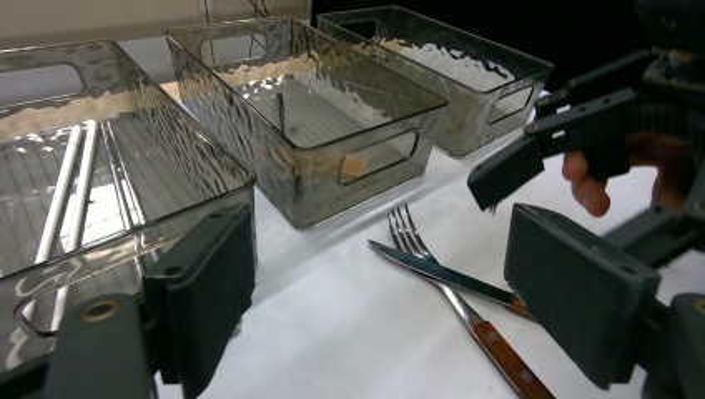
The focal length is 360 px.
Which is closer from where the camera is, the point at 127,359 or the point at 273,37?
the point at 127,359

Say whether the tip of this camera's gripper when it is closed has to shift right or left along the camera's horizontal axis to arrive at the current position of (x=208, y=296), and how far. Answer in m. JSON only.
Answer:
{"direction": "left", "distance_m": 0.037}

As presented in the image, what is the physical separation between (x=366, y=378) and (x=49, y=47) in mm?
370

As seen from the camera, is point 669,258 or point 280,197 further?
point 280,197

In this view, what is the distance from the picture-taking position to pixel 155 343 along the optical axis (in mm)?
61

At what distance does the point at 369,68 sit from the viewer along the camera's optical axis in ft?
1.21

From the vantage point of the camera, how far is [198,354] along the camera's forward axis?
6.6 cm

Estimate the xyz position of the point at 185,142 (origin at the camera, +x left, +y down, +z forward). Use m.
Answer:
(0.128, -0.044, 0.275)

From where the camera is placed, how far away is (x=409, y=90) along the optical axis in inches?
13.23

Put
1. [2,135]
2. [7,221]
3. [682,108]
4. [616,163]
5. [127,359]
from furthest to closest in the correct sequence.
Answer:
[2,135] → [7,221] → [616,163] → [682,108] → [127,359]

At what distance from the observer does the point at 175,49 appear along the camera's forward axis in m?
0.35

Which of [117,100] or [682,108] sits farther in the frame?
[117,100]

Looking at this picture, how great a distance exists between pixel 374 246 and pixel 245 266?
192mm

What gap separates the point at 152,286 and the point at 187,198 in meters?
0.25

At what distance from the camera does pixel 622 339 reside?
0.210 feet

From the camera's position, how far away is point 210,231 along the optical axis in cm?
7.7

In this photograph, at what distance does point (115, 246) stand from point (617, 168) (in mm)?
253

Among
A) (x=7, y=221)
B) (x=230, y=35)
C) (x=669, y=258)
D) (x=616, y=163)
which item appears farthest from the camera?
(x=230, y=35)

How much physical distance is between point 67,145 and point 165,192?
119mm

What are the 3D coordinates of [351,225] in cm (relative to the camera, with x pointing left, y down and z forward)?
(0.1, 2.0, 29.3)

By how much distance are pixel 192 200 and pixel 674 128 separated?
0.30 metres

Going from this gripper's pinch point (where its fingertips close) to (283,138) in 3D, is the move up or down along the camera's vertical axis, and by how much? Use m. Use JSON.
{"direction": "up", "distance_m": 0.048}

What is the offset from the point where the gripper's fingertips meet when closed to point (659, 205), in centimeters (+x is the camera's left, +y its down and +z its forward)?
(-9.7, -0.6, 1.0)

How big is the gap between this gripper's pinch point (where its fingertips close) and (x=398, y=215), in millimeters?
196

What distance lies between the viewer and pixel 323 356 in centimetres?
20.9

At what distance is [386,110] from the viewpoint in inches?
14.57

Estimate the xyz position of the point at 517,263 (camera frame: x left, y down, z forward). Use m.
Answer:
(-0.040, 0.015, 0.087)
